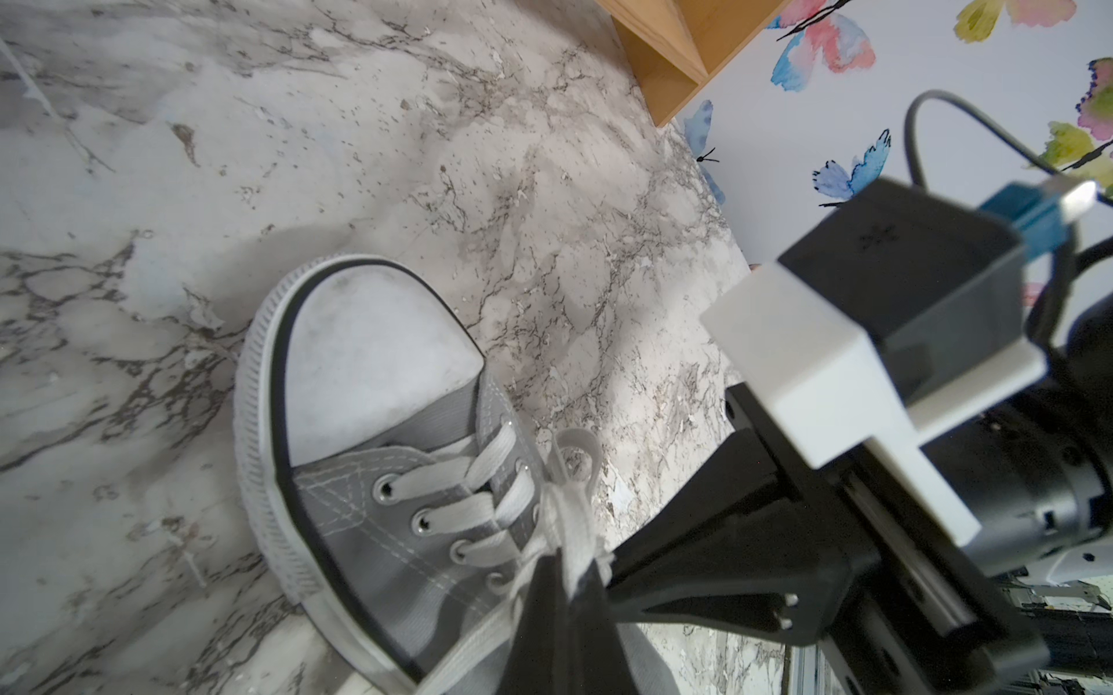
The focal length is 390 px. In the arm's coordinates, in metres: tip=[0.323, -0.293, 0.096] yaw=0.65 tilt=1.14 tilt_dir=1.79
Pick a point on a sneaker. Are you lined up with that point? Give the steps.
Sneaker: pixel (396, 474)
Spot straight below the gripper: (461, 578)
Offset right in the picture ≈ -0.030 m
Offset up in the picture ≈ 0.025 m
Picture right, in the arm's axes = (cos(yaw), sin(yaw)) = (cos(0.65), sin(0.65)) = (0.796, 0.605)
Picture up, in the arm's axes = (-sin(yaw), cos(yaw)) = (-0.605, 0.796)
Move = offset right × picture right + offset up × picture up = -0.030 × (0.796, 0.605) + 0.025 × (-0.605, 0.796) = (-0.039, 0.002) m
Goal = tip + move = (0.323, -0.293) + (-0.039, 0.002) = (0.284, -0.291) m
Distance to move = √((-0.039)² + 0.002²) = 0.039 m
Lined up (within 0.02 m)? 0.039 ≥ 0.02, so no
